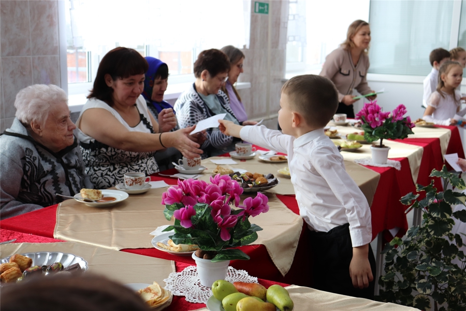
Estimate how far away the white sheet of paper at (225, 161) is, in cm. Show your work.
Endpoints: (210, 161), (235, 161)
Actual size ~ 15.0 cm
Apparent size = 235 - 210 = 25 px
Focal length ~ 460 px
Depth = focal length * actual size / apparent size = 460 * 15.0 / 25 = 276.0 cm
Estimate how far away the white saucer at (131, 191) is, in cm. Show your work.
Endpoints: (115, 187), (150, 187)
Actual size ~ 16.1 cm
Apparent size = 150 - 115 = 35 px
Depth = focal length * actual size / apparent size = 460 * 16.1 / 35 = 211.6 cm
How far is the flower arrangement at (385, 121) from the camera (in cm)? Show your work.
Endpoints: (364, 136), (410, 119)
Actual size ~ 30.2 cm
Apparent size = sqrt((410 - 364)**2 + (136 - 119)**2) = 49 px
Depth = focal length * actual size / apparent size = 460 * 30.2 / 49 = 283.5 cm
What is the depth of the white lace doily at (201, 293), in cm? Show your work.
Endpoints: (163, 280), (257, 282)
Actual size ~ 23.7 cm
Apparent size = sqrt((257 - 163)**2 + (282 - 280)**2) = 94 px
Depth = focal length * actual size / apparent size = 460 * 23.7 / 94 = 116.0 cm
